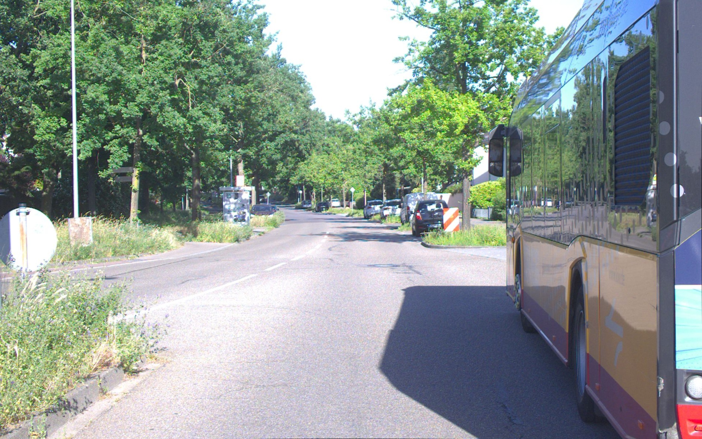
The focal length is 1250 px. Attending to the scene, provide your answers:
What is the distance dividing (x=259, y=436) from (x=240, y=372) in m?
3.04

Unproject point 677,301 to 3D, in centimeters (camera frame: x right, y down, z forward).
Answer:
(137, 36, 524)

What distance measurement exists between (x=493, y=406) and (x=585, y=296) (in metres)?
1.18

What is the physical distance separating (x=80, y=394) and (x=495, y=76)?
3367cm

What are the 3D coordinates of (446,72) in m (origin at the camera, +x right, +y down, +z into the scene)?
(3.30, -4.73, 41.97)

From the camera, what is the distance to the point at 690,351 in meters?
5.15

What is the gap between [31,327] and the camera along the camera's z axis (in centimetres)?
875

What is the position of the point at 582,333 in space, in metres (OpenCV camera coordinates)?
(1.70, 0.85, 9.09)

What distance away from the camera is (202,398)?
32.1ft

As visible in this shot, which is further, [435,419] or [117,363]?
[117,363]

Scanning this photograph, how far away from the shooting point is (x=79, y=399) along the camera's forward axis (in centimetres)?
880

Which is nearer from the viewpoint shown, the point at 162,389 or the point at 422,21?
the point at 162,389

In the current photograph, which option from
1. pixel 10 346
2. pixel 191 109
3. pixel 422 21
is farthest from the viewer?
pixel 191 109

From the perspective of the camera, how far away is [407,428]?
856cm

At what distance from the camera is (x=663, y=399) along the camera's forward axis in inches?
219

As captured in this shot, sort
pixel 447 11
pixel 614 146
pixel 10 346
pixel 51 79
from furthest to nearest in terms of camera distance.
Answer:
pixel 51 79
pixel 447 11
pixel 10 346
pixel 614 146

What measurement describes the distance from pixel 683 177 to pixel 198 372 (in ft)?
22.6

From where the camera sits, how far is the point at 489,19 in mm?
42111

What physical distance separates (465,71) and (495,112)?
66.0 inches

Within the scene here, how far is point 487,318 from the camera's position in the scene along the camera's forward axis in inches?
649

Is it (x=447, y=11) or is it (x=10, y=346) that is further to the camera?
(x=447, y=11)

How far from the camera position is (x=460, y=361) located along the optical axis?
12.1m

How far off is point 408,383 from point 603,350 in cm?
311
